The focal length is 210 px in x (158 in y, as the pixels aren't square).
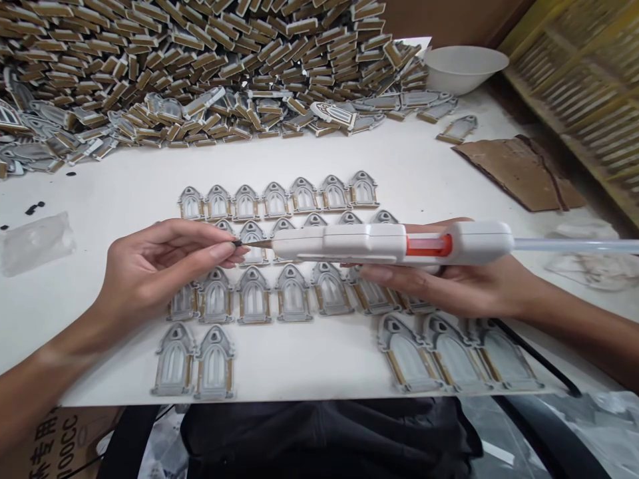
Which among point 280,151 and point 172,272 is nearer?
point 172,272

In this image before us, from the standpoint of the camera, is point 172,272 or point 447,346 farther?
point 447,346

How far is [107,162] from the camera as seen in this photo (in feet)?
0.893

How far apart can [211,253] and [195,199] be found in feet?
0.561

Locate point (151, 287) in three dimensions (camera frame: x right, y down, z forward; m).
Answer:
(-0.113, 0.044, 0.120)

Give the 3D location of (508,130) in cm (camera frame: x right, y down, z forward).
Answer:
(26.4, -21.1, 37.6)

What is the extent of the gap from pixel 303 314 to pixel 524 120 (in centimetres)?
48.2

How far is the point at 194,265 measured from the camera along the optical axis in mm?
133

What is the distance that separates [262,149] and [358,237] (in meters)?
0.301

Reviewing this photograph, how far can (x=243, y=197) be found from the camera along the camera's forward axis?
269mm

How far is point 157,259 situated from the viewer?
15.5 cm

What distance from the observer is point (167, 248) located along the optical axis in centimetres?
15.4

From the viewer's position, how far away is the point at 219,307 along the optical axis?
20.3cm

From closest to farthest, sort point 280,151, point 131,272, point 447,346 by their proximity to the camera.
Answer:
1. point 131,272
2. point 447,346
3. point 280,151

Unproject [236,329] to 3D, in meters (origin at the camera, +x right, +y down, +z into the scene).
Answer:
(-0.085, 0.122, 0.202)

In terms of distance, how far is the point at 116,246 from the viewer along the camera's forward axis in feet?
0.418

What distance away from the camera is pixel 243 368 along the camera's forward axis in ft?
0.616

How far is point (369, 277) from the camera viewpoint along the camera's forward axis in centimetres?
14.1

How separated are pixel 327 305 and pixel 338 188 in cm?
19.5

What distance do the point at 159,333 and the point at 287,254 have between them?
7.64 inches

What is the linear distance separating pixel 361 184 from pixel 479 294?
0.212m

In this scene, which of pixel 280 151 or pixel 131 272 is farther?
pixel 280 151

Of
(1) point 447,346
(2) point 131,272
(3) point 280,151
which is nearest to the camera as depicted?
(2) point 131,272
